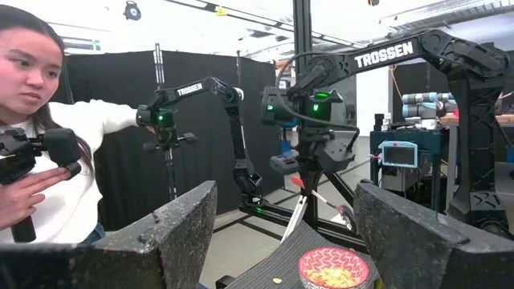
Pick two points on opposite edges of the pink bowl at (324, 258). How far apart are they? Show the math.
Real size: about 11.9 cm
Opposite edges: (299, 268), (368, 268)
Apparent size = 368 - 299 = 69 px
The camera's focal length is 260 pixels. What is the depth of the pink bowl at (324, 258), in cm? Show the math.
Distance from the camera = focal length * real size / apparent size = 260 * 11.9 / 69 = 44.8 cm
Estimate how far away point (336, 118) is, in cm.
48.1
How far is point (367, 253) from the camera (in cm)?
58.2
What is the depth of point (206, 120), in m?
2.64
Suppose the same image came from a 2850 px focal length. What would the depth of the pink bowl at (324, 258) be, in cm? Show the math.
Distance from the camera = focal length * real size / apparent size = 2850 * 11.9 / 69 = 491.5 cm
